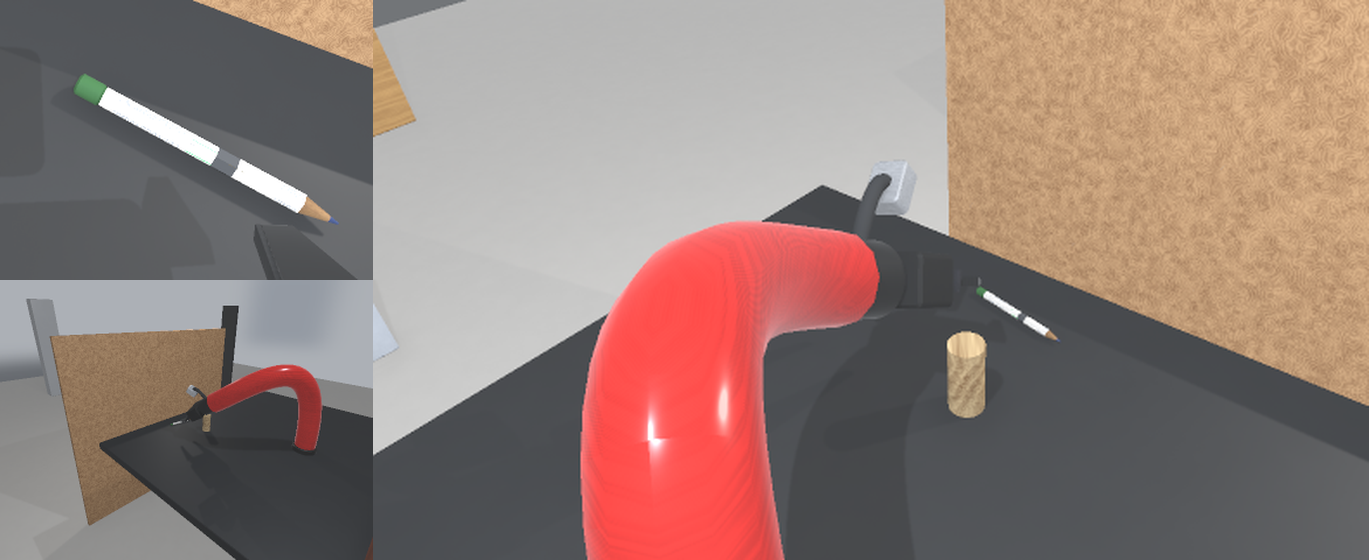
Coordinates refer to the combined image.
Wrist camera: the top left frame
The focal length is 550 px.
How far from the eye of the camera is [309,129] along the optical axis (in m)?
0.25

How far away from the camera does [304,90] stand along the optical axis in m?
0.26

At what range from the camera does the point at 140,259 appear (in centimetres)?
19.6

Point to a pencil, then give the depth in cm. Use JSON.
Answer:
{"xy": [199, 147], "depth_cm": 21.6}

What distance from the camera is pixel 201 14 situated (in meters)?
0.26
